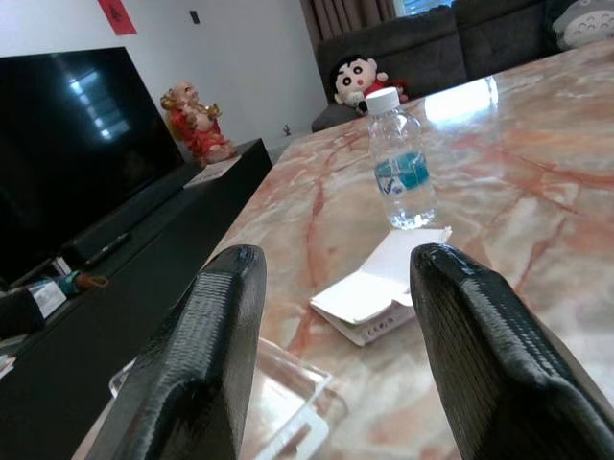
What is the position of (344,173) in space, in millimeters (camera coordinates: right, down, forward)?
(56, -94, 642)

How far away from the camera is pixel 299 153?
0.866m

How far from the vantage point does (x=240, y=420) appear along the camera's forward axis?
0.242ft

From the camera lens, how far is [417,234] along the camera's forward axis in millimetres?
336

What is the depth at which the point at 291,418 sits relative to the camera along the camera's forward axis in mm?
244

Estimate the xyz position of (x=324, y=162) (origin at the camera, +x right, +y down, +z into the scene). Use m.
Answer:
(0.027, -0.130, 0.740)

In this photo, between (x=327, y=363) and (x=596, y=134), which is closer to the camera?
(x=327, y=363)

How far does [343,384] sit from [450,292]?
207 mm

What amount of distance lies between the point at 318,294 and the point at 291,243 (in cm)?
13.6

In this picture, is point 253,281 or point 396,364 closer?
point 253,281

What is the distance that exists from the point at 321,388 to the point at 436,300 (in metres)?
0.201

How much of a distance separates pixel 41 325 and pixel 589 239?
3.574 ft

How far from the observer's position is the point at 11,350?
884 millimetres

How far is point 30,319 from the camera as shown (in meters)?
0.919

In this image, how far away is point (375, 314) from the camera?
0.898ft

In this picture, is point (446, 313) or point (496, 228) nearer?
point (446, 313)

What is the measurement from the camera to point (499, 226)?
1.168 feet
